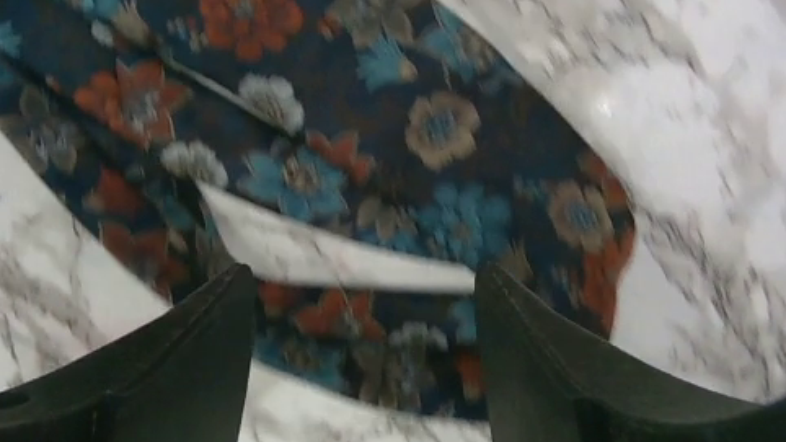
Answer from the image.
How far in front of the end effector tip, along its axis, is the fabric @ (165, 26)?
9.9 centimeters

What lateral offset separates the fabric @ (165, 26) from the gripper's fingertips?
6.8 centimeters left

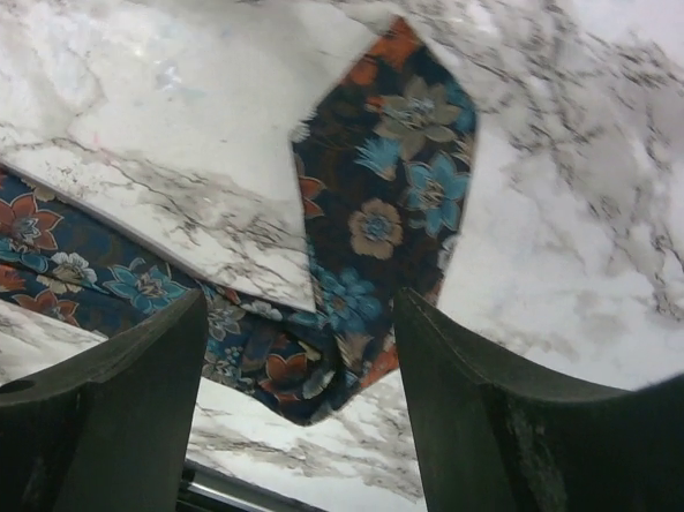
How far in front of the end effector tip, along its axis, is the fabric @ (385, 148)?
6.8 centimeters

What lateral offset separates the fabric from the gripper's fingertips?
3.5 centimeters right

